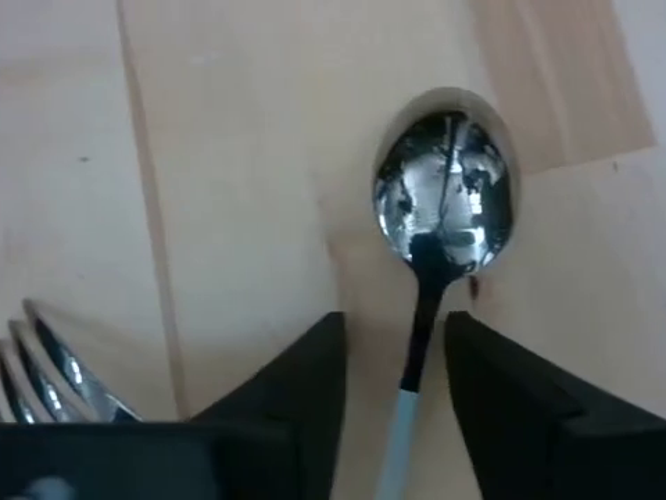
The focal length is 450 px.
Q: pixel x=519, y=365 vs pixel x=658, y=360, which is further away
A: pixel x=658, y=360
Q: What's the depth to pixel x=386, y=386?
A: 10 centimetres
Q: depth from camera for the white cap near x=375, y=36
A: The camera can't see the white cap from here.
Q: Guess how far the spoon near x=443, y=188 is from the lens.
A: 10 centimetres
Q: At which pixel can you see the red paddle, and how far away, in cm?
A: No red paddle in view, so I can't say.
